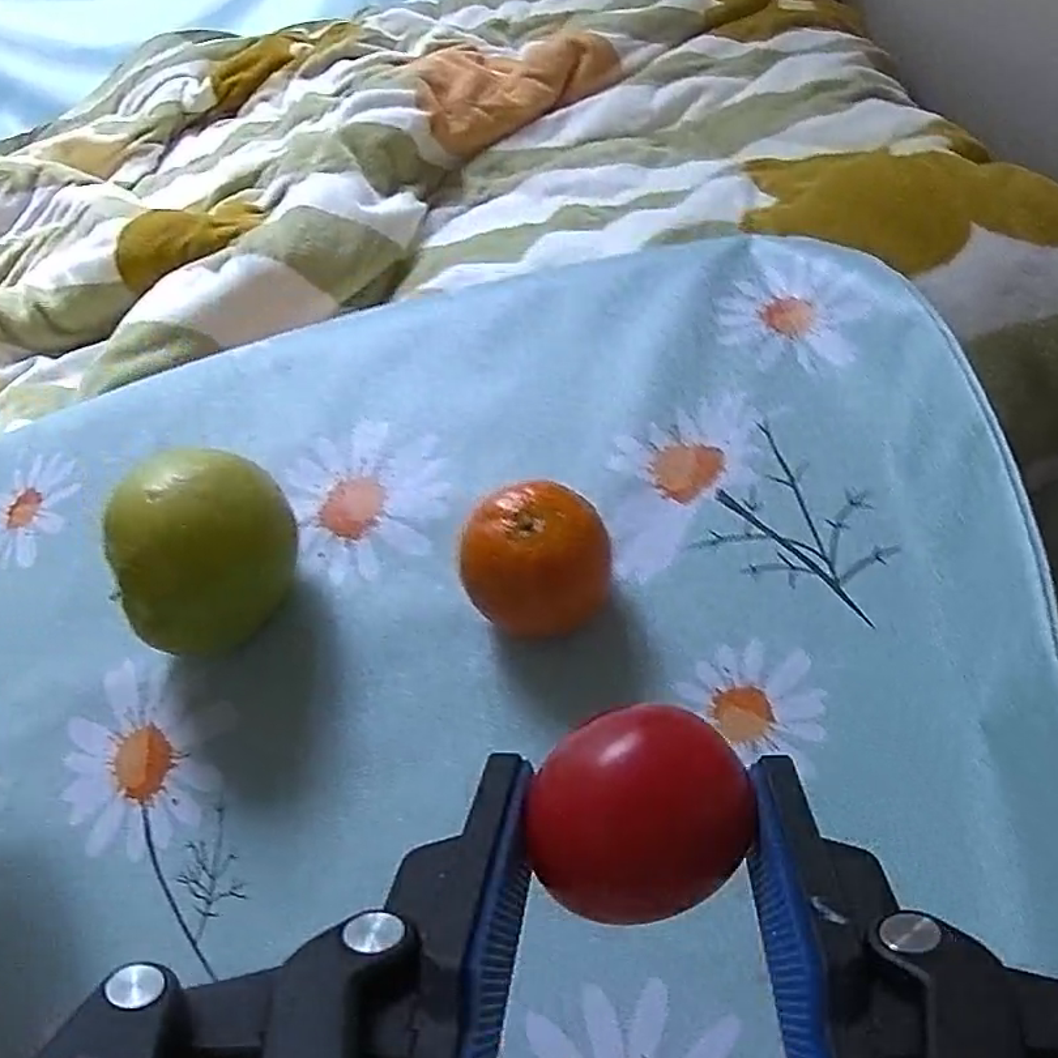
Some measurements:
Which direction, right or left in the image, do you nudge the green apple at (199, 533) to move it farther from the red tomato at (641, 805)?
Left.
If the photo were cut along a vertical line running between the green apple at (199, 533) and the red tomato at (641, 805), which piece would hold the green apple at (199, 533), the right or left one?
Left.
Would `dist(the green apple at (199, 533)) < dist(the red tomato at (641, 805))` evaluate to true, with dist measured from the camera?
No.
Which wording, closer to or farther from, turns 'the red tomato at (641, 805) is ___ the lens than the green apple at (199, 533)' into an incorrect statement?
Farther from.
